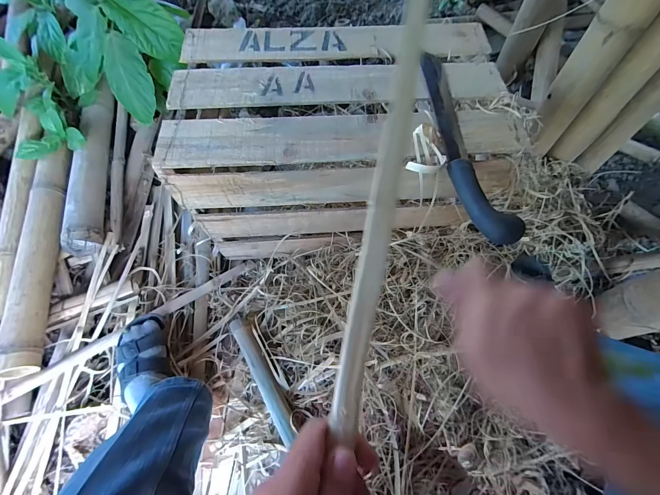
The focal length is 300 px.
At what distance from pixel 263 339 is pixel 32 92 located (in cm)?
88.9

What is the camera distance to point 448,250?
658 mm

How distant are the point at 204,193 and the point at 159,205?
1.352 feet

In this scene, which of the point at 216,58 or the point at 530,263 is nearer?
the point at 216,58

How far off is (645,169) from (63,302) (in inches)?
61.70

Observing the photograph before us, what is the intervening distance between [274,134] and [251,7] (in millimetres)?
1115

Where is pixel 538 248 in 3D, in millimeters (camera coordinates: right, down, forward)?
(429, 2, 619)

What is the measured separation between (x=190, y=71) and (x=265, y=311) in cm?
51.0

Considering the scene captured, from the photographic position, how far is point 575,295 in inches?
26.15

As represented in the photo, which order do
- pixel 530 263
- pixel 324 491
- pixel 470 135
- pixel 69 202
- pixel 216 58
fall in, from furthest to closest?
pixel 69 202
pixel 530 263
pixel 216 58
pixel 470 135
pixel 324 491

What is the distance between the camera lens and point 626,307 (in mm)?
568

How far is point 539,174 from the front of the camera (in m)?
0.740

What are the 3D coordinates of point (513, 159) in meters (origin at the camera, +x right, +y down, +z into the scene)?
(0.288, -0.139, 0.473)

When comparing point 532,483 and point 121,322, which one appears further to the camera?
point 121,322

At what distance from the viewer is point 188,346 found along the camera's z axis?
705 mm

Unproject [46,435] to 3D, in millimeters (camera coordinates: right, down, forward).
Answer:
(-559, 371, 593)

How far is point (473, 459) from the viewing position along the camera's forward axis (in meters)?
0.604

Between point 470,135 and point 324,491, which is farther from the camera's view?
point 470,135

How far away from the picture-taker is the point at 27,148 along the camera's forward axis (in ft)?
2.463

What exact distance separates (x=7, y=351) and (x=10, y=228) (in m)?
0.303

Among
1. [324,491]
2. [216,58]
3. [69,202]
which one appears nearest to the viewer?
[324,491]

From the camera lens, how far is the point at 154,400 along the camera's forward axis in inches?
19.73

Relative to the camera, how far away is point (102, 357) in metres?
0.721
